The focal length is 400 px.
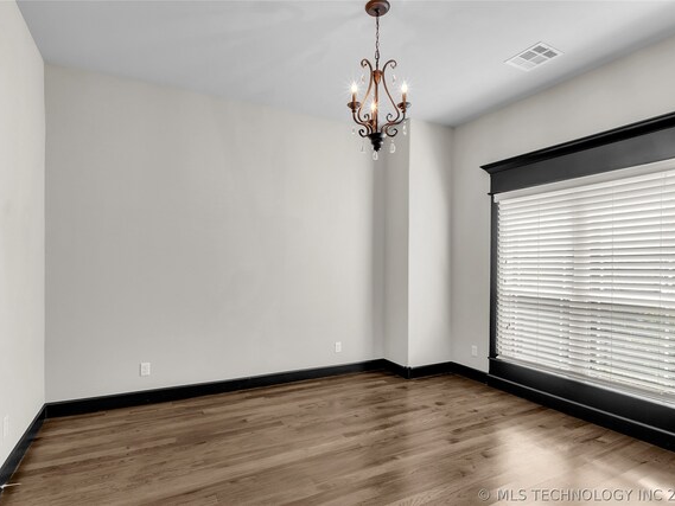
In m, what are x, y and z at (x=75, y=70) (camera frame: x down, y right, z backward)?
(-1.57, -2.25, -3.33)

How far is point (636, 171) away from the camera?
10.3 ft

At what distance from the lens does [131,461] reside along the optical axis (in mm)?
2590

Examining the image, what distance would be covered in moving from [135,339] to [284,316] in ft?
4.79

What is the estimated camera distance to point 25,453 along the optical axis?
265cm

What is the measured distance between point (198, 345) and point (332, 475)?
6.46 ft

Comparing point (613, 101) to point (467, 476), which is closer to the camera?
point (467, 476)

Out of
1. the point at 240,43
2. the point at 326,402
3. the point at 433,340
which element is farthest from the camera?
the point at 433,340

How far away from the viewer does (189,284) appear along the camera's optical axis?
379cm

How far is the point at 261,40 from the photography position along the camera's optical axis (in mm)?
2965

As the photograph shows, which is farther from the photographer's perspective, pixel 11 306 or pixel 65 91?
pixel 65 91

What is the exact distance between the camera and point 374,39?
9.59 feet

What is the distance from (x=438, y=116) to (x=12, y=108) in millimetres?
3895

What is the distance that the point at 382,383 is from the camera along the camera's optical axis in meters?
4.37

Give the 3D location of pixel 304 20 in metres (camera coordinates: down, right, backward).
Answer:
(-1.59, -0.23, -2.71)

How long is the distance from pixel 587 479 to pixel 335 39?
11.2 feet

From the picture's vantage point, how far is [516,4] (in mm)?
2552

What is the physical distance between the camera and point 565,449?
9.47 feet

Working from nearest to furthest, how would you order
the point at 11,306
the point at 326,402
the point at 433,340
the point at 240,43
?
the point at 11,306 < the point at 240,43 < the point at 326,402 < the point at 433,340

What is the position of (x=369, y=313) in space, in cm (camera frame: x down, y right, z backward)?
(74, 39, -487)

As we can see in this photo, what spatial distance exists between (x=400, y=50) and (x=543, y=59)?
120 centimetres

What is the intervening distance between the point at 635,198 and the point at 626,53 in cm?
115

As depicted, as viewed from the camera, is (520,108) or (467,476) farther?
(520,108)
